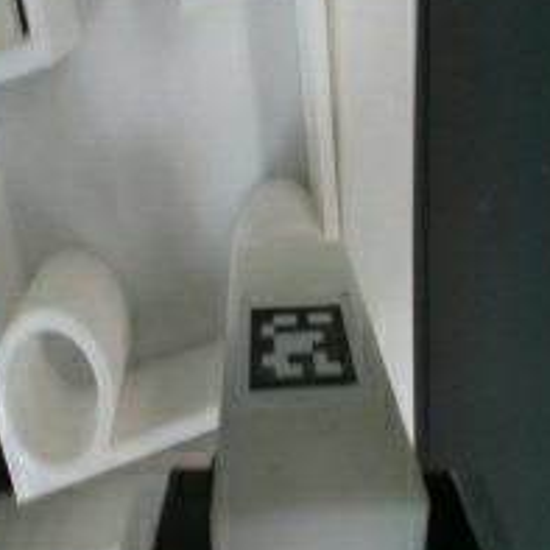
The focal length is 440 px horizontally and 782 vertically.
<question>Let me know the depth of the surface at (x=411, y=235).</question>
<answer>It's 12.8 centimetres away.</answer>
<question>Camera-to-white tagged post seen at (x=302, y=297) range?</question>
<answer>Approximately 9.3 centimetres.</answer>
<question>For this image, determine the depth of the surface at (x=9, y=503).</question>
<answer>It's 15.5 centimetres away.</answer>
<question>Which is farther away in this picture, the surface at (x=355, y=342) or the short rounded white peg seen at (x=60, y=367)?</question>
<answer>Farther: the short rounded white peg seen at (x=60, y=367)</answer>
